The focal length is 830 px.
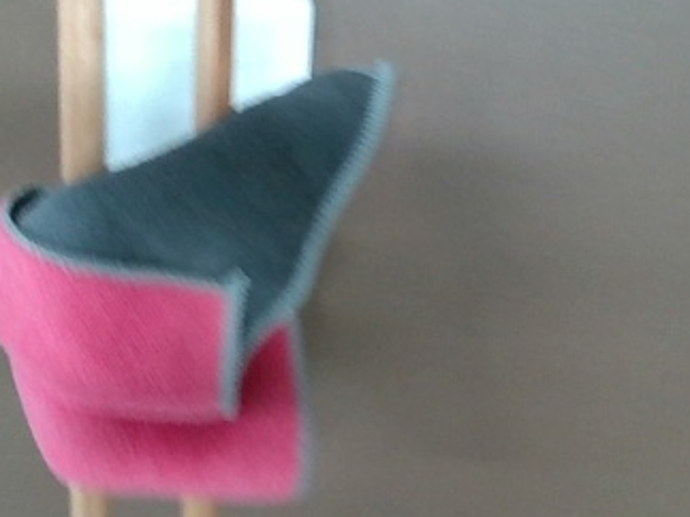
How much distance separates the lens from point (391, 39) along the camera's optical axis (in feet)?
1.262

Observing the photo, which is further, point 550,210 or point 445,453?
point 445,453

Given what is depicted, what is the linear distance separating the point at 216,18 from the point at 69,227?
0.088 m

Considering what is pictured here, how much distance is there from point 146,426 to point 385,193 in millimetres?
169

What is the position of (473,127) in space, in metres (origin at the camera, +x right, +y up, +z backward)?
(0.059, 0.061, -0.396)

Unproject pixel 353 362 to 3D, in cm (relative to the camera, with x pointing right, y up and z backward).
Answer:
(0.4, -5.4, -43.0)

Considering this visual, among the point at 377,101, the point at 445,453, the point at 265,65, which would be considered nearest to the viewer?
the point at 377,101

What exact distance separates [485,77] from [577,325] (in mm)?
132

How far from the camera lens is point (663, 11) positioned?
381 mm

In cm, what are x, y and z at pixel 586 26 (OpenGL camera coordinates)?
(10.8, 10.4, -38.4)

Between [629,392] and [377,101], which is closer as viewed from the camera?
[377,101]

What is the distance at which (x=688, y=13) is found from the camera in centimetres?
38.2

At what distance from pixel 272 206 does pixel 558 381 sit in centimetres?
20.6

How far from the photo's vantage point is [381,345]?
0.428m

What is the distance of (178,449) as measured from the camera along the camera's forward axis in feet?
1.003

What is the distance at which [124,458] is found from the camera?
11.80 inches

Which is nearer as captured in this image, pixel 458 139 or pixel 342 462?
pixel 458 139

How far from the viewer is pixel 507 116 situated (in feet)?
1.295

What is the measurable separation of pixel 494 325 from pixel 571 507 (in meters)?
0.115

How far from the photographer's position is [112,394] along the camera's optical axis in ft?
0.934

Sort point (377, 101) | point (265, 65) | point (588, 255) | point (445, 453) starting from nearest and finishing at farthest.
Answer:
1. point (377, 101)
2. point (265, 65)
3. point (588, 255)
4. point (445, 453)

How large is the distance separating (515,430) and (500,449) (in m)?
0.013

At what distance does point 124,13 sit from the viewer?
37.9 cm
